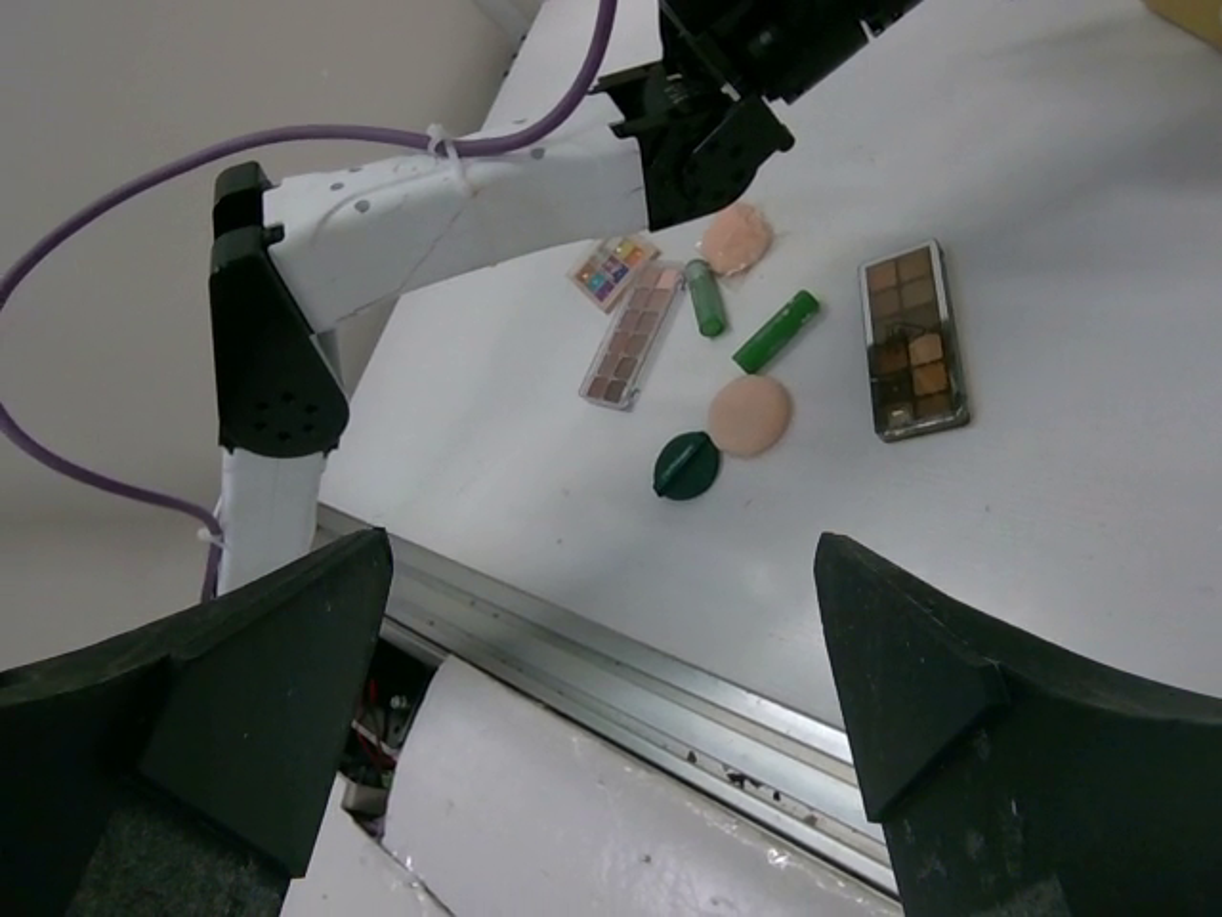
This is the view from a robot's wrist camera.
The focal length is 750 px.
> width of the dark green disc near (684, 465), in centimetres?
4.6 cm
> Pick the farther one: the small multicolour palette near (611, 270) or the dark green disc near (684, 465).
the small multicolour palette
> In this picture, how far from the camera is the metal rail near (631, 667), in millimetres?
503 mm
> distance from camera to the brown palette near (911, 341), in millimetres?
458 mm
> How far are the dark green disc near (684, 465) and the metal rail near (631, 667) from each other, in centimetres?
14.2 cm
